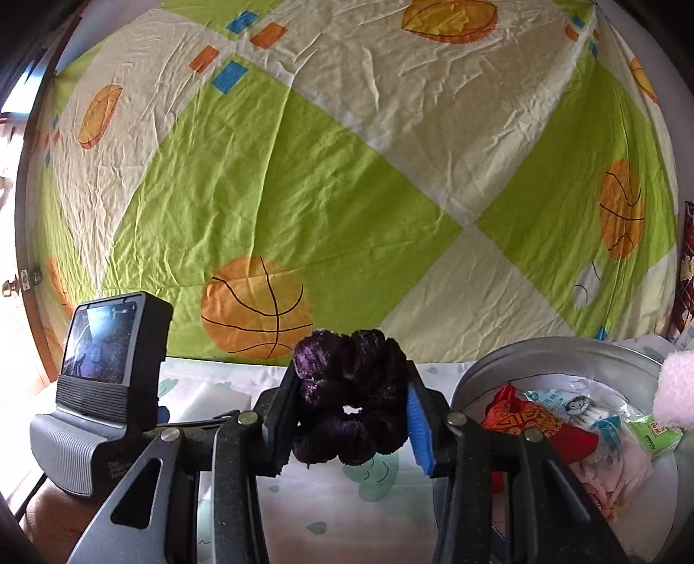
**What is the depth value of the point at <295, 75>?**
Around 8.1 in.

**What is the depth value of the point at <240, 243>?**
Around 10.5 in.

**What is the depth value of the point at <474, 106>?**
Around 8.2 in.

